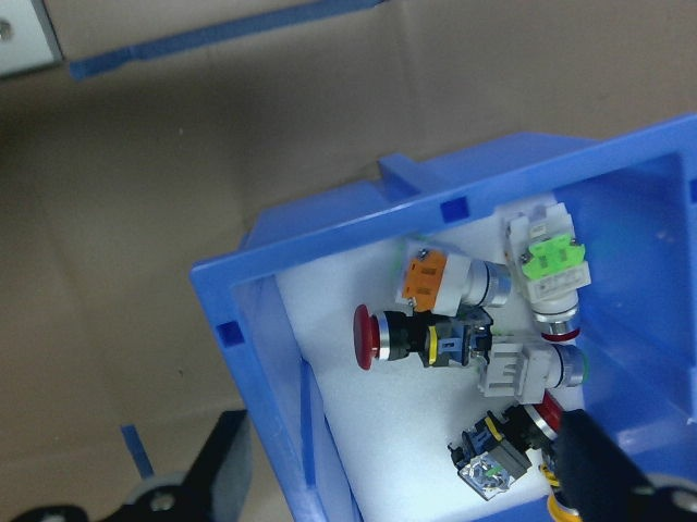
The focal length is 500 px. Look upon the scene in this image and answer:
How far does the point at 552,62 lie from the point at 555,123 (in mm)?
35

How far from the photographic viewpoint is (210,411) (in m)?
0.322

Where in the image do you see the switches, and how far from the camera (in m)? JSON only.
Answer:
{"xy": [436, 332], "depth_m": 0.253}

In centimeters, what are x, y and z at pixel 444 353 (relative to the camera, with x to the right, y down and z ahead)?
(4.7, 4.7, 25.8)

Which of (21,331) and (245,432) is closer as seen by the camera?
(245,432)

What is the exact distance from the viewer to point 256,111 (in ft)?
0.912

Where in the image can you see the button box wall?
(290, 390)

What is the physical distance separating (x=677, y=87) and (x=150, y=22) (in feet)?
0.992

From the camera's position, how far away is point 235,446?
128 millimetres

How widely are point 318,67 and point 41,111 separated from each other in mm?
146

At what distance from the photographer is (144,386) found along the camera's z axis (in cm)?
31.7

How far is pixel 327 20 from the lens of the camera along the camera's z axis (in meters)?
0.269

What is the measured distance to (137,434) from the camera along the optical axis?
32.4cm

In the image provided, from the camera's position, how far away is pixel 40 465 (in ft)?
1.054

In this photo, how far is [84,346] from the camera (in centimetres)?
30.7

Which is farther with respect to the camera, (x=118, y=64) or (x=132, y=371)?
(x=132, y=371)

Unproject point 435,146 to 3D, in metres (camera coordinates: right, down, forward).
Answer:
(0.048, -0.068, 0.297)

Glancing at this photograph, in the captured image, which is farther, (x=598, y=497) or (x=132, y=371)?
(x=132, y=371)

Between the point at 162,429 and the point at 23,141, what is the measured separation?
0.618 ft
